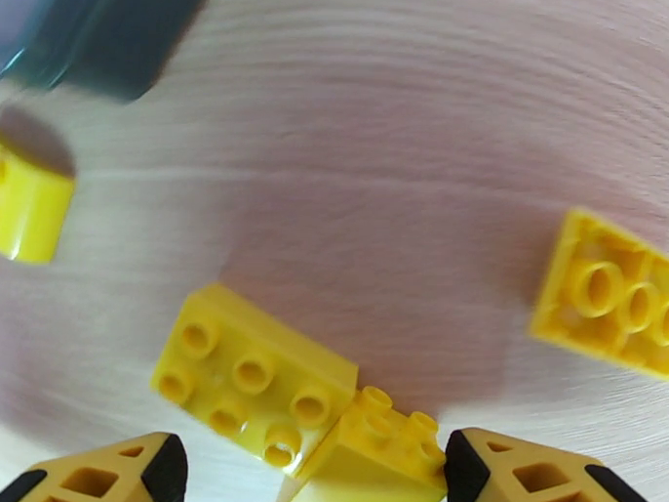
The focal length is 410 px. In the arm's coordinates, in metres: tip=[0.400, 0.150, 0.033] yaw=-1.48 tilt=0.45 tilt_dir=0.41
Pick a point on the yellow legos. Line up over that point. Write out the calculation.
Yellow legos: at (253, 383)
Where the gripper would land: (318, 456)
Error right in the picture ≈ -0.018 m
Error up in the picture ≈ 0.017 m
Picture right, in the arm's axes = (cos(yaw), sin(yaw)) = (cos(-1.48), sin(-1.48)) = (0.091, -0.996)
Picture up, in the arm's axes = (-sin(yaw), cos(yaw)) = (0.996, 0.091)
Move = error right * picture right + error up * picture up = -0.018 * (0.091, -0.996) + 0.017 * (0.996, 0.091) = (0.015, 0.019) m
New position = tip + move = (0.400, 0.150) + (0.015, 0.019) = (0.415, 0.169) m
Length of the move = sqrt(0.015^2 + 0.019^2) = 0.024 m
Lined up already (within 0.02 m)? 0.024 >= 0.02, so no
